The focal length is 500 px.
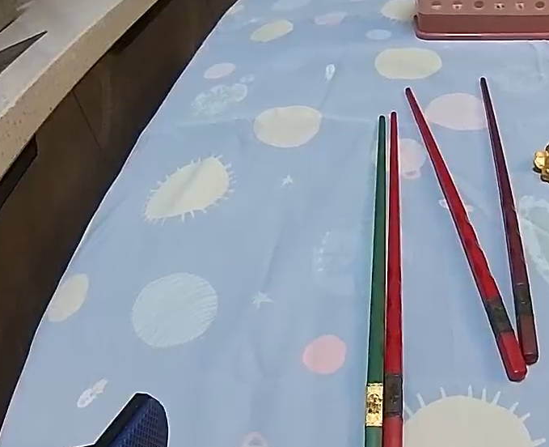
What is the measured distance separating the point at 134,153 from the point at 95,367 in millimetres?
196

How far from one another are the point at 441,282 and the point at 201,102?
27.1cm

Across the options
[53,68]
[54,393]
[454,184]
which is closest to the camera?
[54,393]

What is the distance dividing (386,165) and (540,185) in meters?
0.092

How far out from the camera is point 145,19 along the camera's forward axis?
68.0cm

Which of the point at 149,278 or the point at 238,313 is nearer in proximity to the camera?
the point at 238,313

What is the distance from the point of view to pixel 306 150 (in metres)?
0.326

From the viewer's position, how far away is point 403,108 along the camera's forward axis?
336 millimetres

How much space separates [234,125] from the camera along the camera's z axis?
371mm

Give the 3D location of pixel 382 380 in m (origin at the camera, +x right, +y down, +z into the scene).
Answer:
(0.043, 0.064, 0.193)

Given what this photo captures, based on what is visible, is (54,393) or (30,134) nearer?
(54,393)

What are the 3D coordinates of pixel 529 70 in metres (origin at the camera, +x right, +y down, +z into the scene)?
(0.196, -0.124, 0.343)

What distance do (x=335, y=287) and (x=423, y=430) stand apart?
8.5 cm

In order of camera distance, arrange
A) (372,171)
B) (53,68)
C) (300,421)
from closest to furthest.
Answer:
(300,421) → (372,171) → (53,68)

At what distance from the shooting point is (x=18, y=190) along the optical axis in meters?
0.427

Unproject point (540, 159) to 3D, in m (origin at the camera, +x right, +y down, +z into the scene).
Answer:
(0.152, -0.039, 0.257)

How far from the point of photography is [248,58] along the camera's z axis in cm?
46.3

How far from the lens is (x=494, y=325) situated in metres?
0.196

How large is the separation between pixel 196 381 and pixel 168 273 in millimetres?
75

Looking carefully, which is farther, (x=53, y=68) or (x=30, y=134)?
(x=53, y=68)

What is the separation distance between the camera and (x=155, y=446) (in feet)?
0.360

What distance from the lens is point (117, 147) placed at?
611 mm

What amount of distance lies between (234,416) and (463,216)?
0.152m
